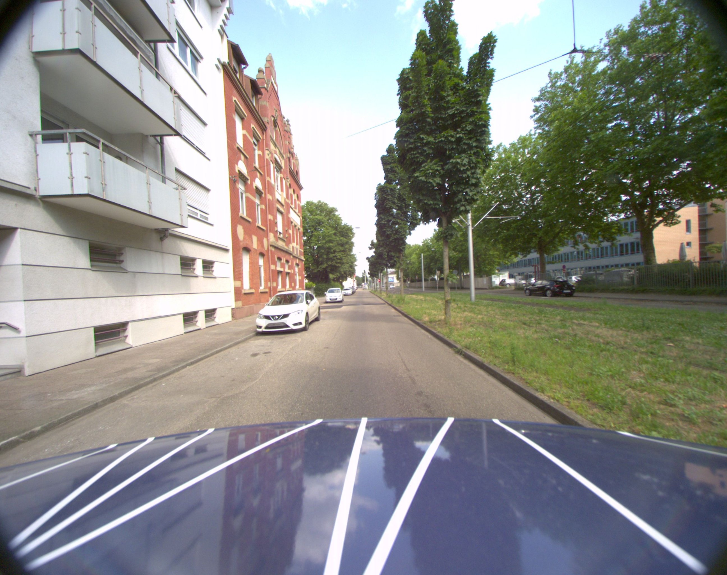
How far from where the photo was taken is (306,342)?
798 centimetres

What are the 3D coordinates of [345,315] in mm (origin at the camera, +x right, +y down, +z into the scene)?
(-1102, 1448, 14475)

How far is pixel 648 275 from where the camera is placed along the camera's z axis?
60.2ft

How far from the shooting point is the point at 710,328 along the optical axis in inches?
267

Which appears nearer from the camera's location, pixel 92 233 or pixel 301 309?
pixel 92 233

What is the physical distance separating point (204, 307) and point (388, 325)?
757 centimetres

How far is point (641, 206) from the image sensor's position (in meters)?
19.1

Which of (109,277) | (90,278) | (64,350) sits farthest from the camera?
(109,277)

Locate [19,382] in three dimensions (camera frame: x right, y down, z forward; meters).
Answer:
(-6.42, 1.70, 4.74)

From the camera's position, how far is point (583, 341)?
6.16 metres

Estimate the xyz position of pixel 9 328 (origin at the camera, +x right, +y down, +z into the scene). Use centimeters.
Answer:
(-666, 72, 479)

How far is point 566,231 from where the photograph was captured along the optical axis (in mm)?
26614

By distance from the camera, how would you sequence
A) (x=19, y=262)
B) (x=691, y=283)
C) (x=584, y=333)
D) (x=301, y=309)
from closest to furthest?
(x=19, y=262) < (x=584, y=333) < (x=301, y=309) < (x=691, y=283)

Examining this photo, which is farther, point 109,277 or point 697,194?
point 697,194

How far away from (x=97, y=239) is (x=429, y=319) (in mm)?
10804

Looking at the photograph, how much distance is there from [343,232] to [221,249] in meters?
34.9

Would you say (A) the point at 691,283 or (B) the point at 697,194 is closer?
(A) the point at 691,283

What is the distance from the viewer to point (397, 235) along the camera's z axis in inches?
679

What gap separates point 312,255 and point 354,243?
8.57 metres

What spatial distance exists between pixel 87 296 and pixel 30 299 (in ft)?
3.32

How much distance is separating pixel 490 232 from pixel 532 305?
22630 millimetres

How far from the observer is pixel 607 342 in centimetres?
590

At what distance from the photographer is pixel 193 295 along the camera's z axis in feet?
32.0
